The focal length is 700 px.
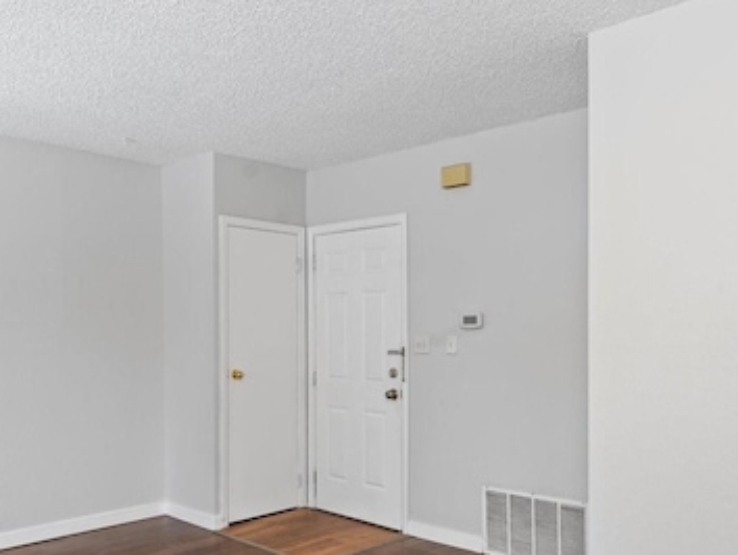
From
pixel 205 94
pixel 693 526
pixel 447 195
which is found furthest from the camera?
pixel 447 195

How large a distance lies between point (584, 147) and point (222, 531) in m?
3.26

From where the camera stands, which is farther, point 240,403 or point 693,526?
point 240,403

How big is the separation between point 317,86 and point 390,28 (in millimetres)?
732

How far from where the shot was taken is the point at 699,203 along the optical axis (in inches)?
101

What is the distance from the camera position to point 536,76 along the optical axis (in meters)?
3.42

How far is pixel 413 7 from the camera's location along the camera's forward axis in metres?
2.71

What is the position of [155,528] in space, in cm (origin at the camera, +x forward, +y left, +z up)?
(456, 146, -171)

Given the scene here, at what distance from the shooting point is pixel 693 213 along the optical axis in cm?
258

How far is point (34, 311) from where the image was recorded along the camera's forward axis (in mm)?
4372

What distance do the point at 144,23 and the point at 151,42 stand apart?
7.2 inches

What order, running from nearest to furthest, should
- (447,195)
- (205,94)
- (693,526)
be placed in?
(693,526) → (205,94) → (447,195)

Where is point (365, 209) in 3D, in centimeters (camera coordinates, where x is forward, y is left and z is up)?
(493, 3, 45)

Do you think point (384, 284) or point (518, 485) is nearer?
point (518, 485)

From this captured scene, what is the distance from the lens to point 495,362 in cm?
415

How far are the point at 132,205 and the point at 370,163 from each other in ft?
5.55

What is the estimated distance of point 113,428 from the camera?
15.4 feet

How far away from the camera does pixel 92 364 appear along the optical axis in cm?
463

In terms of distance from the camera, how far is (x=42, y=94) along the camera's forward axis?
361 centimetres

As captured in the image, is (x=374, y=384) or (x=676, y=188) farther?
(x=374, y=384)

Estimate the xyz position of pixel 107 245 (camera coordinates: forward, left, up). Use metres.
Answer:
(4.79, 1.79, 0.21)

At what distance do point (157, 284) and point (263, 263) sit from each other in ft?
2.60

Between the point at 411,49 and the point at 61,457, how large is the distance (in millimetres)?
3333
